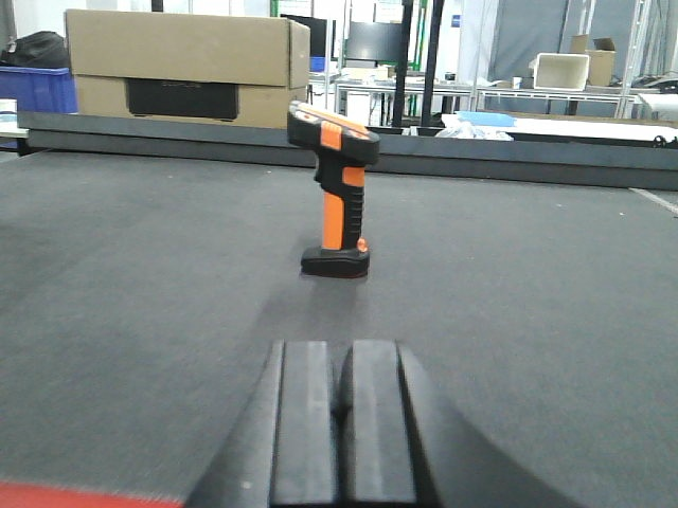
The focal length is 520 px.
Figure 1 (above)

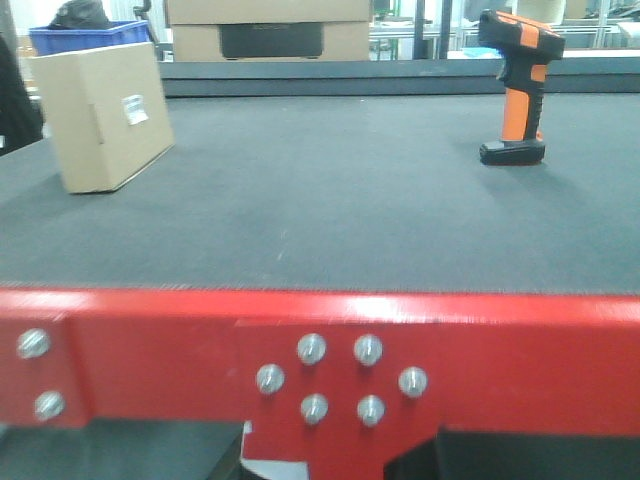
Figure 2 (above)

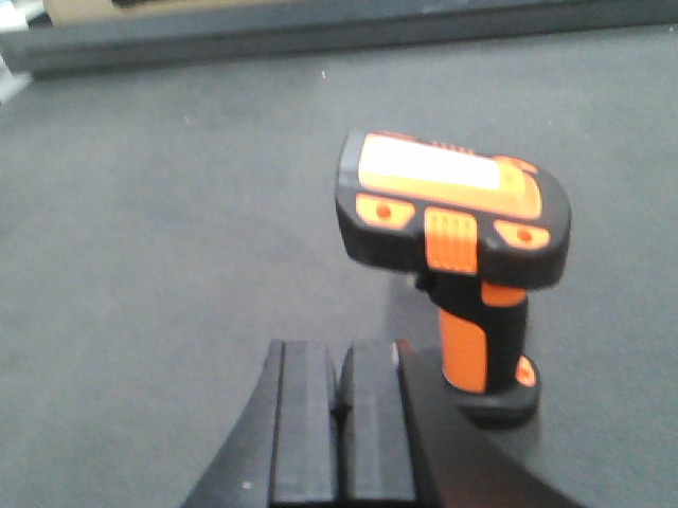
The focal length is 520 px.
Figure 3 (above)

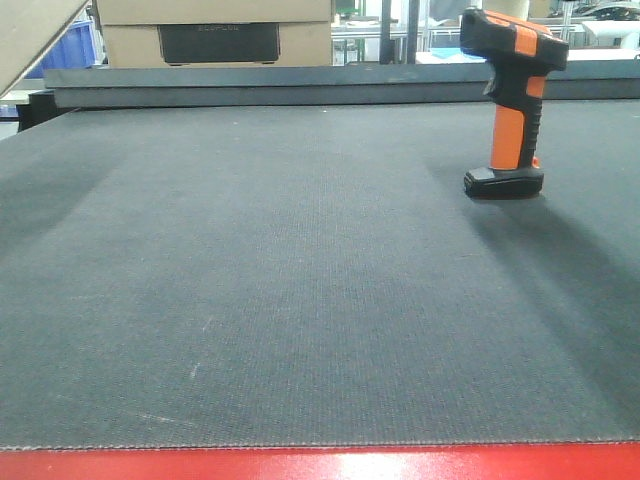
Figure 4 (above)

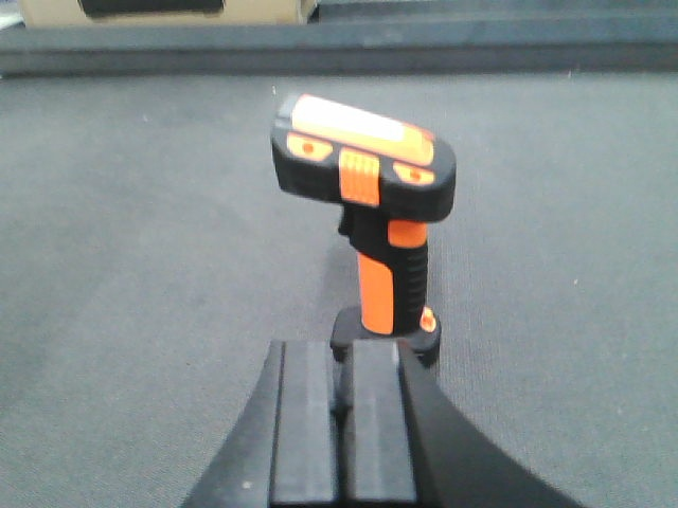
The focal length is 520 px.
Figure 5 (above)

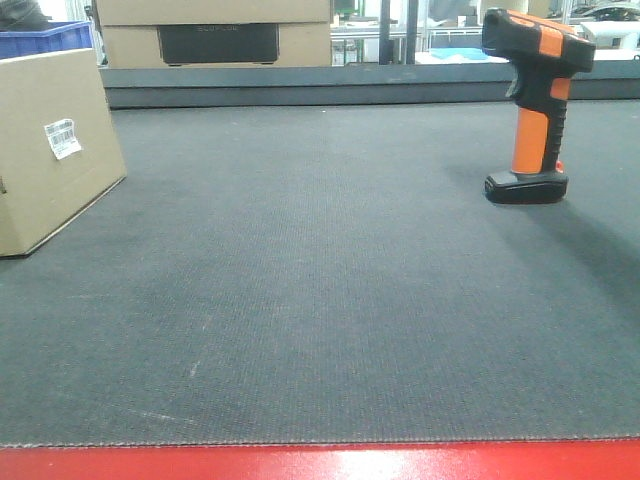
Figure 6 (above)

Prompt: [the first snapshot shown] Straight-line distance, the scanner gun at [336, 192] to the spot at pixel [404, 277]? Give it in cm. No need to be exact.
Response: Approximately 12 cm.

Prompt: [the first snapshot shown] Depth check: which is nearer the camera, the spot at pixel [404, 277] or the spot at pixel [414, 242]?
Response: The spot at pixel [404, 277].

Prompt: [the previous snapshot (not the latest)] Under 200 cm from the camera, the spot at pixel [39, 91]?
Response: Yes.

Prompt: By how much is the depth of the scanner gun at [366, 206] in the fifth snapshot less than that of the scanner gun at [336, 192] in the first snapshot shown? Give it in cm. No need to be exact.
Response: 28 cm.

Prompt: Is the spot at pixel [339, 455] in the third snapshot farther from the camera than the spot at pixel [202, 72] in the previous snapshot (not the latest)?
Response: No.

